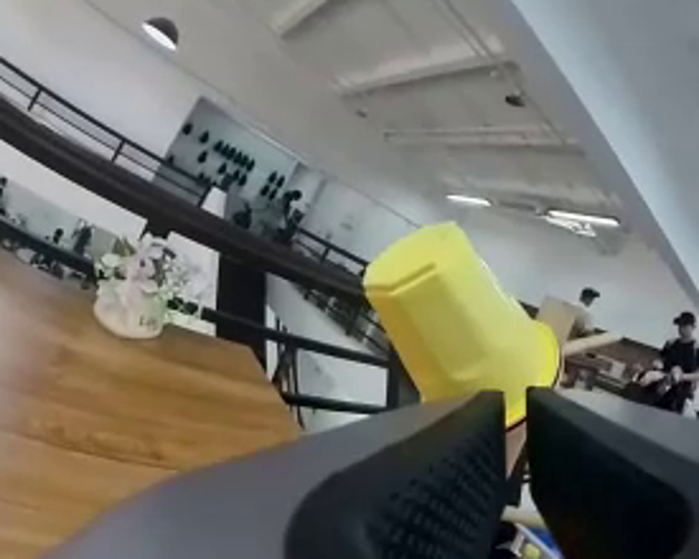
**Question:** Depth of the spot at (484, 113) minus depth of the yellow cup near (458, 323) in m?
**Answer:** approximately 4.62 m

**Question:** Under 4 m from the camera, the spot at (667, 82)? (yes/no)
**Answer:** yes

**Question:** Estimate the distance from the camera to the spot at (331, 313). Report lengths in m.
**Answer:** approximately 5.49 m

**Question:** hey which is further back, the spot at (318, 196) or the spot at (695, 151)
**Answer:** the spot at (318, 196)

**Question:** Along the viewing direction, how far away is the spot at (329, 171) in m?
**Answer:** approximately 7.54 m

